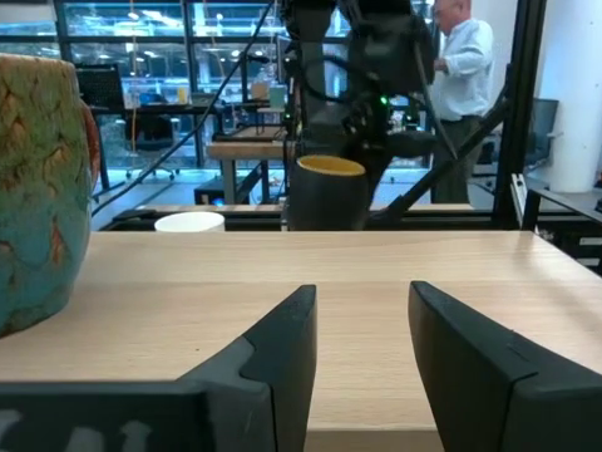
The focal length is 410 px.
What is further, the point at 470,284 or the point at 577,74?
the point at 577,74

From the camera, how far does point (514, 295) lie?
0.710 ft

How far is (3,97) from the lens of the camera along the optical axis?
0.154 metres

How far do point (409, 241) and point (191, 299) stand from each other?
16.3 centimetres

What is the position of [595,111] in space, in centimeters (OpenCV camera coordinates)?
(290.0, -113.3, 382.1)

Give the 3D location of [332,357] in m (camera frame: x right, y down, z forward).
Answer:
(0.014, 0.055, 0.169)

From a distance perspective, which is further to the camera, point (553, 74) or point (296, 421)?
point (553, 74)

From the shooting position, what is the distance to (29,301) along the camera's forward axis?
184 mm

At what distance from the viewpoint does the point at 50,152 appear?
0.173 meters

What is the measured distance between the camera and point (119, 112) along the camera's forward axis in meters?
3.554

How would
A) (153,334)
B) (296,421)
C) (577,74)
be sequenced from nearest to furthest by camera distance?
(296,421) → (153,334) → (577,74)

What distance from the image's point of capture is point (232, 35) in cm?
402.0

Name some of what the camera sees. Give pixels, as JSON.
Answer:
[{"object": "person", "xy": [458, 63]}]

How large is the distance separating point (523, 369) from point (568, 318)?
16.9 centimetres

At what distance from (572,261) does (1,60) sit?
12.44 inches

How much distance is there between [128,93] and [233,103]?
1149 millimetres

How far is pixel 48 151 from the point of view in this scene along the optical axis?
17.3cm

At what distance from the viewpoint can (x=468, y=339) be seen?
0.228 feet
